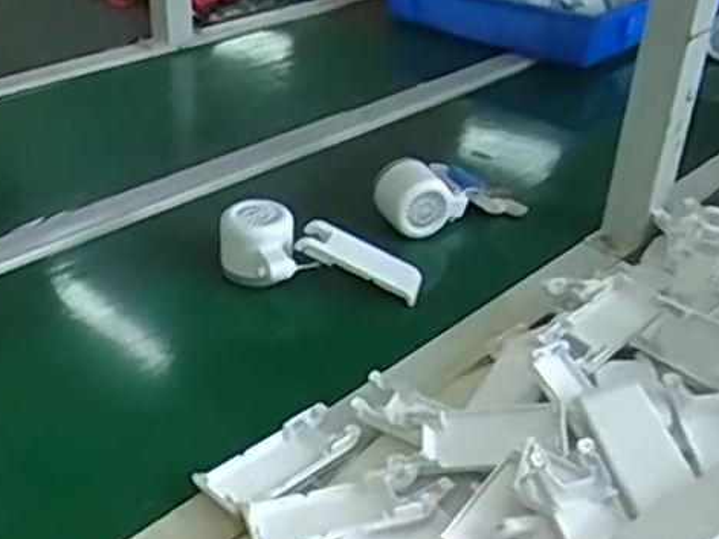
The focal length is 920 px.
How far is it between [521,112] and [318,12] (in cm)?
32.4

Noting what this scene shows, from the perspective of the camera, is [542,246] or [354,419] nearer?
[354,419]

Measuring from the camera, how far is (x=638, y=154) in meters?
0.772

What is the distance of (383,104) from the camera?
1259 mm

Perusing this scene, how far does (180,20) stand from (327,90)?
1.045 feet

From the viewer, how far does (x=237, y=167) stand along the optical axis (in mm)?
884

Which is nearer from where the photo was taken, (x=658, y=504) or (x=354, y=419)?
(x=658, y=504)

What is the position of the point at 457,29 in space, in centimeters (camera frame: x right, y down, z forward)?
(13.1, -32.1, 124.1)

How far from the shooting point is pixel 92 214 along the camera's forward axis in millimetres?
763

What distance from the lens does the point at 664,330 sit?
0.609m

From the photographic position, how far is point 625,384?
567mm

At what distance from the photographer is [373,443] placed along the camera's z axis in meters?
0.576

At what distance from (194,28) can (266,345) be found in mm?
455

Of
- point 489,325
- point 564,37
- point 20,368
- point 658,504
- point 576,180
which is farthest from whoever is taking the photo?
point 576,180

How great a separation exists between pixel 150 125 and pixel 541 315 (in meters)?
0.778

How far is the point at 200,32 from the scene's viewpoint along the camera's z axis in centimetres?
118.2

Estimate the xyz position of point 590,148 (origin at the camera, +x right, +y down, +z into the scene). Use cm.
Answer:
(31.3, -16.4, 127.0)

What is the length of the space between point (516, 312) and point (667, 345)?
112 mm

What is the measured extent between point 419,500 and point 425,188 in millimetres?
345

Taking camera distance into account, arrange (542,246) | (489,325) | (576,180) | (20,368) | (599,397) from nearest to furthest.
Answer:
(599,397), (489,325), (20,368), (542,246), (576,180)

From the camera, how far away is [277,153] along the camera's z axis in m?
0.915

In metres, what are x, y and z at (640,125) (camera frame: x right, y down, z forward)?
(0.223, -0.114, 0.742)

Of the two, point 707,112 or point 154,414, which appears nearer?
point 154,414
